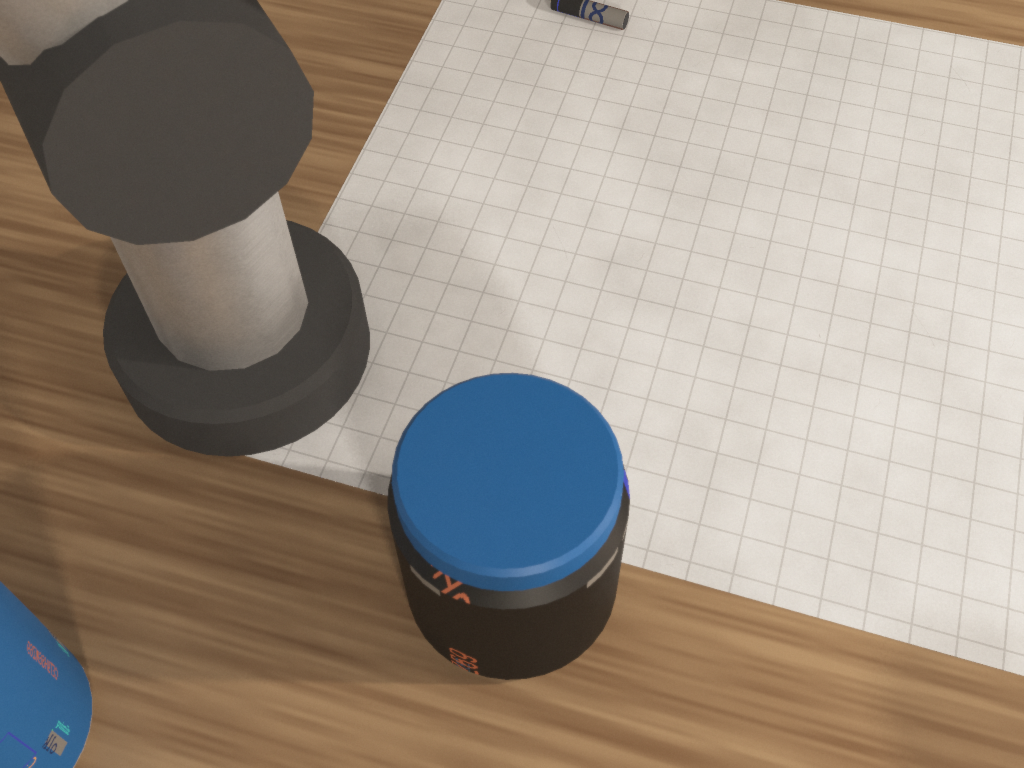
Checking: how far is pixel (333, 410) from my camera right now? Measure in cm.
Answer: 49.0 cm
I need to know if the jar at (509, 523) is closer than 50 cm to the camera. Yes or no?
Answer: yes
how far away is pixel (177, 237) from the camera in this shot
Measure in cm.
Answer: 37.6 cm
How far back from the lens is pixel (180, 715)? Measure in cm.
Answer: 42.6 cm
